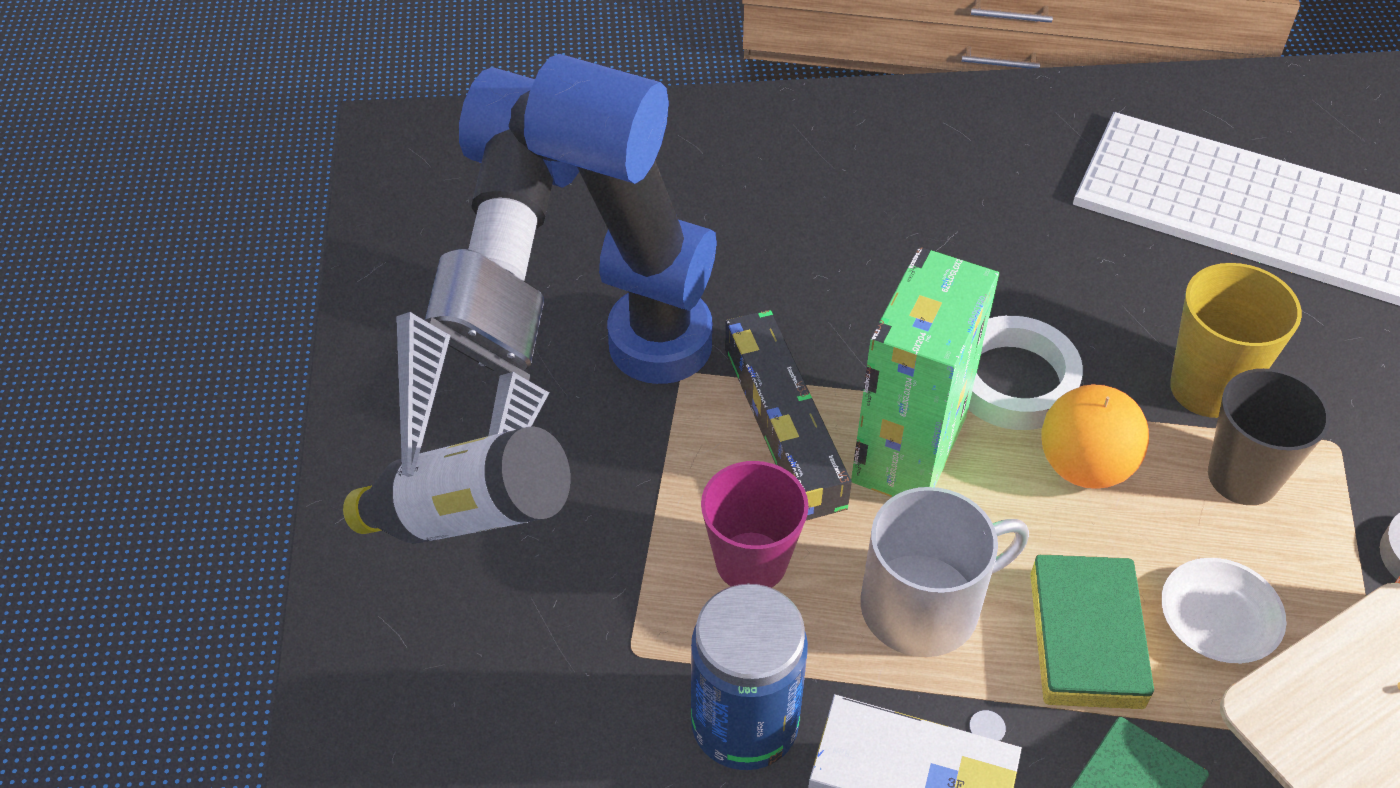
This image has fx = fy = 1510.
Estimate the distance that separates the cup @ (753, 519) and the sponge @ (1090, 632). My estimate is 25.8 centimetres.
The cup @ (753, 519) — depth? Around 114.0 centimetres.
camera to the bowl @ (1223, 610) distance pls It's 110.9 centimetres away.
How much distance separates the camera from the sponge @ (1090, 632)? Roughly 107.1 centimetres from the viewpoint.
